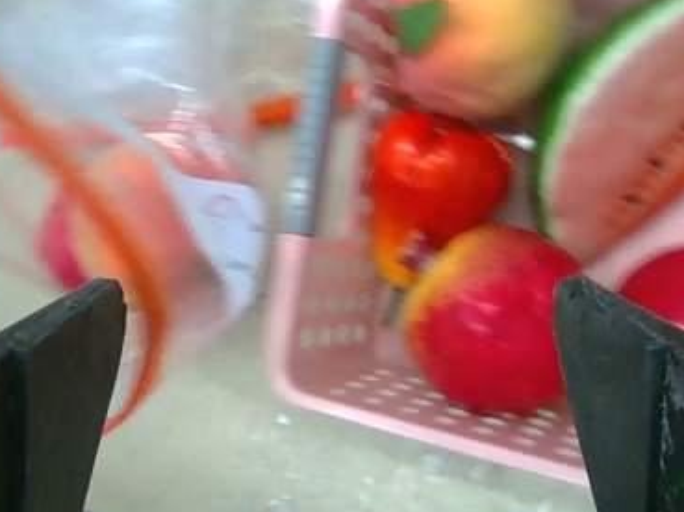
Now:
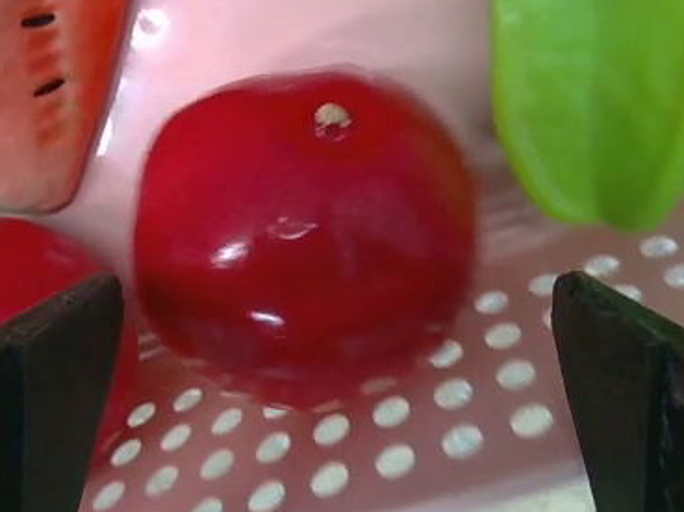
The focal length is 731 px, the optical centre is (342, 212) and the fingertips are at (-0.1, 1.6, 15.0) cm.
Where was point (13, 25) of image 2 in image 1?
[646, 159]
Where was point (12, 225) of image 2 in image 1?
[565, 253]
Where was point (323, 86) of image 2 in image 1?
out of view
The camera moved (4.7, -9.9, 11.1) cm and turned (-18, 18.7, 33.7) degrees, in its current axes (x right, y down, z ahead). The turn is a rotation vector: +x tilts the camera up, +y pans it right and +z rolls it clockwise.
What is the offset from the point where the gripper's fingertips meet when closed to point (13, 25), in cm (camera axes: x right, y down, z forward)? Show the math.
Match in image 1: (646, 159)
Lens distortion: small
Without the rotation = (646, 159) rotated by (18, -18.7, -33.7) degrees = (270, -164)
Disparity in x = 270 - 13 = 257 px
Pixels from centre = 270 - 342 = -72 px
Depth = (focal length * move right - pixels from centre * move ahead) / disparity = (731 * 4.7 - (-72) * 11.1) / 257 = (3435.7 - (-799.2)) / 257 = 4234.9 / 257 = 16.5 cm
Right of the camera = (x - centre x) * depth / focal length = (13 - 342) * 16.5 / 731 = -7.4 cm
Down from the camera = (y - centre y) * depth / focal length = (25 - 212) * 16.5 / 731 = -4.2 cm
From the fingertips = (right, down, depth) - fingertips = (-7.4, -4.2, 16.5) - (-0.1, 1.6, 15.0) = (-7.3, -5.8, 1.5) cm
Between the fingers? no
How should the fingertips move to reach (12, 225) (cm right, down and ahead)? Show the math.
Match in image 1: (565, 253)
Lens distortion: small
Without the rotation = (565, 253) rotated by (18, -18.7, -33.7) degrees = (254, -31)
Disparity in y = -31 - 225 = -256 px
Pixels from centre = -31 - 212 = -243 px
Depth = (focal length * move down - pixels from centre * move ahead) / disparity = (731 * (-9.9) - (-243) * 11.1) / (-256) = (-7236.9 - (-2697.3)) / (-256) = -4539.6 / (-256) = 17.7 cm
Right of the camera = (x - centre x) * depth / focal length = (12 - 342) * 17.7 / 731 = -8.0 cm
Down from the camera = (y - centre y) * depth / focal length = (225 - 212) * 17.7 / 731 = 0.3 cm
From the fingertips = (right, down, depth) - fingertips = (-8.0, 0.3, 17.7) - (-0.1, 1.6, 15.0) = (-7.9, -1.3, 2.7) cm
Between the fingers? no
